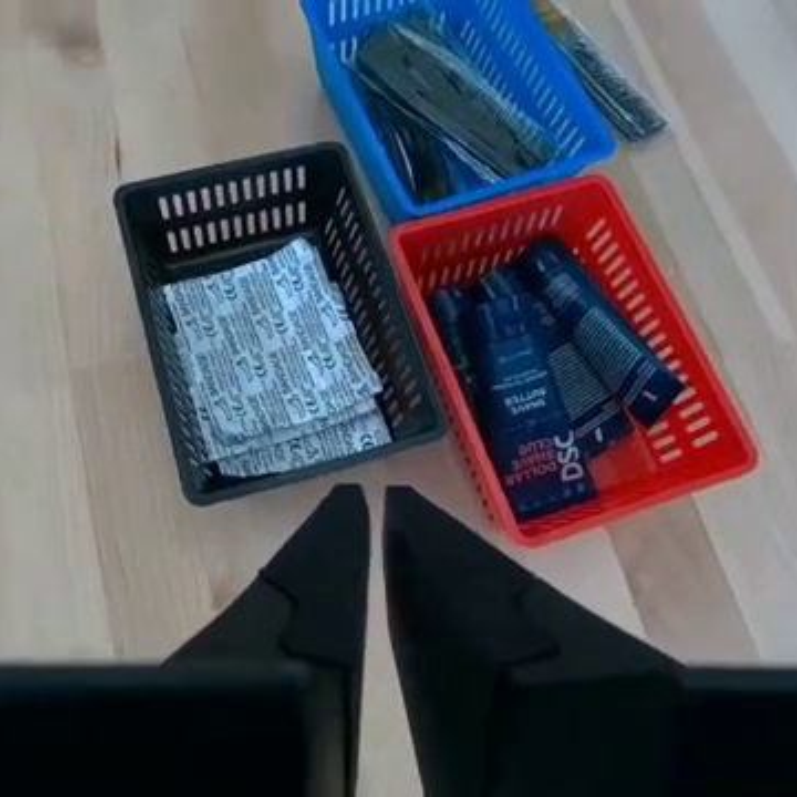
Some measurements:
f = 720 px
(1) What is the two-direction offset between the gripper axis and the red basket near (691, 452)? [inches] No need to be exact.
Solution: right by 6 inches, down by 3 inches
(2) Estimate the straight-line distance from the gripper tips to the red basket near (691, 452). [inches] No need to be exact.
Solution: about 10 inches
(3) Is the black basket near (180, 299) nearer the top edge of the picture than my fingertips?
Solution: yes
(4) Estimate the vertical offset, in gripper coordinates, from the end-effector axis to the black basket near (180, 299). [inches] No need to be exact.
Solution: 1 inch down
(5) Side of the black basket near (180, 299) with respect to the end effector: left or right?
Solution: left
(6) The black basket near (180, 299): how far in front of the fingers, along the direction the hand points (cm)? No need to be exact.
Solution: about 25 centimeters
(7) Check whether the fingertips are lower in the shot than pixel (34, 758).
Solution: no
